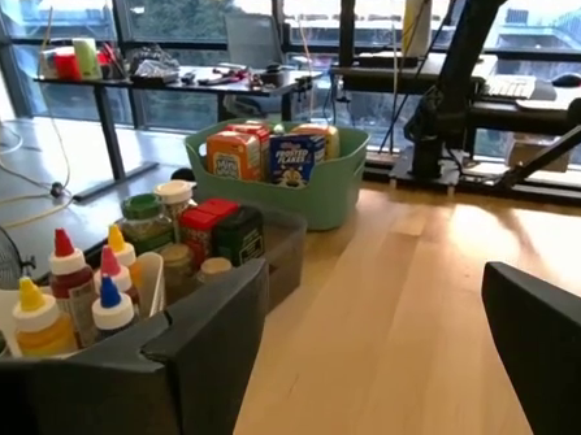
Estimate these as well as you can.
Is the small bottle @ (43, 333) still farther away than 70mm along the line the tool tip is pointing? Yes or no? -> Yes
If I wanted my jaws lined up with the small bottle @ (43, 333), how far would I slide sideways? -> Just about 229mm to the left.
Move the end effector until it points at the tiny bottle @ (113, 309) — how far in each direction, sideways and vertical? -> You'd go 178mm to the left and 127mm down.
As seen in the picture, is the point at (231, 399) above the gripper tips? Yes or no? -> No.
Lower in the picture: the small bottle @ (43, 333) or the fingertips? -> In the picture, the small bottle @ (43, 333) appears lower than the fingertips.
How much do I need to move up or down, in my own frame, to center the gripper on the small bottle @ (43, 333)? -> The small bottle @ (43, 333) is 141mm down.
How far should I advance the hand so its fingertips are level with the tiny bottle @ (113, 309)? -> 173mm more.
